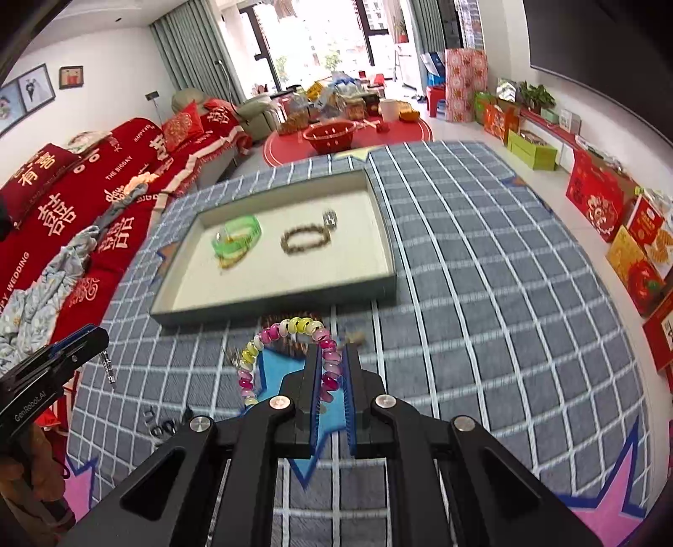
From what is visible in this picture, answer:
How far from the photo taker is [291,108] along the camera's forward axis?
3.646 ft

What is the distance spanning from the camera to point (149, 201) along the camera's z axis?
3.238 ft

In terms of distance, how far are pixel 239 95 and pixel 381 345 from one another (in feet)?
11.673

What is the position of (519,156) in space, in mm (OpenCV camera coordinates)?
(1370, -944, 1316)

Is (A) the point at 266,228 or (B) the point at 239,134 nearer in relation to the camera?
(A) the point at 266,228

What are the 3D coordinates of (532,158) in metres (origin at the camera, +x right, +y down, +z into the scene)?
(1.369, -0.871, 1.180)

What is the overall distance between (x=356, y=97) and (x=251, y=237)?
3.529 ft

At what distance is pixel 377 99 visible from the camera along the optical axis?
3.340 ft

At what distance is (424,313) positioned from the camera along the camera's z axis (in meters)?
0.224

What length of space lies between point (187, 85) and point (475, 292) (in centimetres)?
377.3

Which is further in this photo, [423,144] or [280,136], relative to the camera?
[280,136]

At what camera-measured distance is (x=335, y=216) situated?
0.329 meters

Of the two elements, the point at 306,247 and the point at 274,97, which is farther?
the point at 274,97

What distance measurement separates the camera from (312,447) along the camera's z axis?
60 millimetres

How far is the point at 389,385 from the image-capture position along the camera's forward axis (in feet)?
0.632

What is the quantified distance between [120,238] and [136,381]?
36.85 inches

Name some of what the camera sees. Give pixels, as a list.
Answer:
- colourful bead bracelet [286, 332]

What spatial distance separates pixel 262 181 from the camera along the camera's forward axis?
478mm
